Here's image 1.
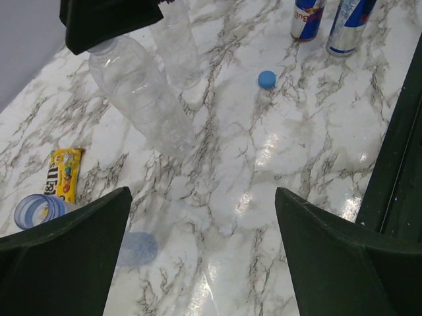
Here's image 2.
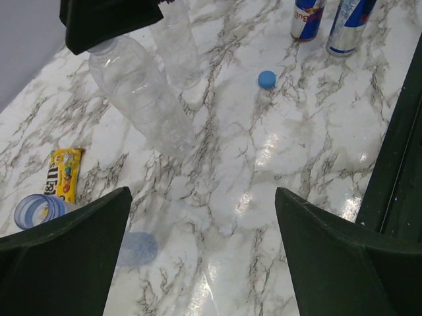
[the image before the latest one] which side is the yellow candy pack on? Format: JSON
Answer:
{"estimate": "left"}
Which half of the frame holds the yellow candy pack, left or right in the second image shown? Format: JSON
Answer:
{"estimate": "left"}
